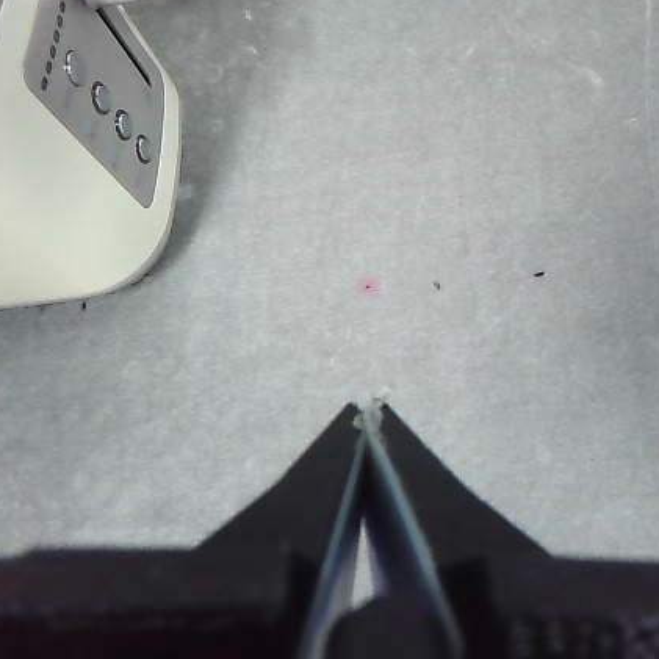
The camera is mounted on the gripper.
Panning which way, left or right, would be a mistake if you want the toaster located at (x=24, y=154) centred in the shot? right
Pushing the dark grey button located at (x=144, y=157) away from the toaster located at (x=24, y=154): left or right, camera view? right
